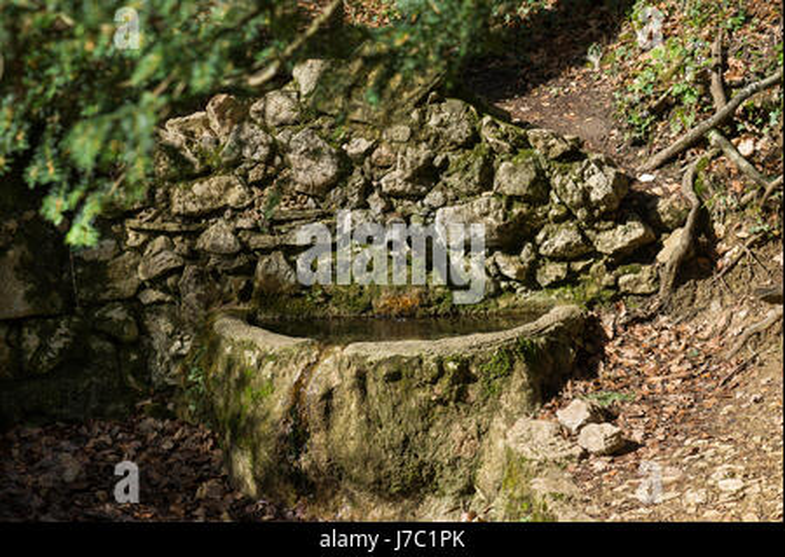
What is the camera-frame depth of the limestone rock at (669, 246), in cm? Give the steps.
Edges: (681, 228), (658, 263)
Physical size across the view ≈ 33.5 cm
Size in the image = √((681 − 658)² + (263 − 228)²) = 42 px
Focal length ≈ 740 px
Distance = focal length × physical size ÷ size in the image = 740 × 33.5 ÷ 42 = 590.2 cm
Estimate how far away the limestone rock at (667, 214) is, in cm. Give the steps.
Edges: (649, 210), (690, 210)
Physical size across the view ≈ 32.5 cm
Size in the image = 690 − 649 = 41 px
Distance = focal length × physical size ÷ size in the image = 740 × 32.5 ÷ 41 = 586.6 cm
